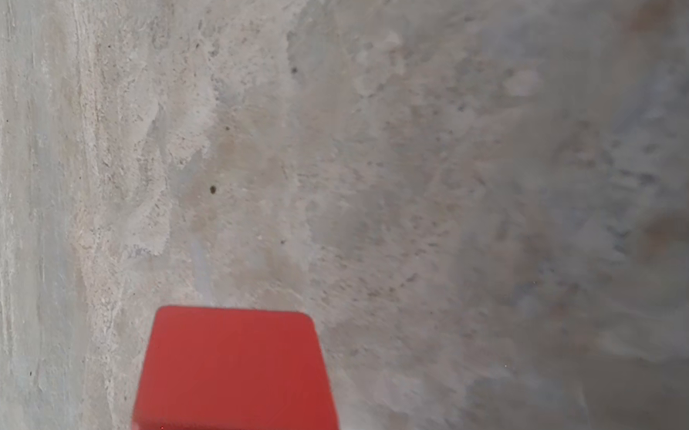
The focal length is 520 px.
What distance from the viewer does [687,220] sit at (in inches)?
3.96

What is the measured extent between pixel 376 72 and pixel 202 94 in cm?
6.9

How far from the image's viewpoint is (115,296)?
0.226m

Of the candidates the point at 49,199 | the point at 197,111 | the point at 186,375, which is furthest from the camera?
the point at 49,199

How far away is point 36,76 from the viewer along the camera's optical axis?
0.910ft

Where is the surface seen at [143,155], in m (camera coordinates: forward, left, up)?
(0.201, 0.082, 0.022)

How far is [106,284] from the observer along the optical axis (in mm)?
231

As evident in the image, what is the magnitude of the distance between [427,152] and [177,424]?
0.258 feet

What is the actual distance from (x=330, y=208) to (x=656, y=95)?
6.7 cm

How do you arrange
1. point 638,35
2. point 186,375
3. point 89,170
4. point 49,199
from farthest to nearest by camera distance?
point 49,199, point 89,170, point 638,35, point 186,375

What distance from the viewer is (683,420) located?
10.4 cm

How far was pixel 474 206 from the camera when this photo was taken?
0.393 feet

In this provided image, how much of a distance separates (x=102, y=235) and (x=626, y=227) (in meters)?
0.203

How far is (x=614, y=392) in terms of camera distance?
4.29 inches

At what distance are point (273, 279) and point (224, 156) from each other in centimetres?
4.1

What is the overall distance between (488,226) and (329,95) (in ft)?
0.157

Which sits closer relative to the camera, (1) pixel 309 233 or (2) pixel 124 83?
(1) pixel 309 233

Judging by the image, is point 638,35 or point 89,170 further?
point 89,170

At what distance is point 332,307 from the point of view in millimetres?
145

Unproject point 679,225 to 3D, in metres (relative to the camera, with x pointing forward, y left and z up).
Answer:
(0.101, -0.048, -0.001)

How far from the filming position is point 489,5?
0.114 metres

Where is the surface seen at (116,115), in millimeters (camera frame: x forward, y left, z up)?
(213, 100, 41)

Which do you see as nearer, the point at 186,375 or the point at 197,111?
the point at 186,375
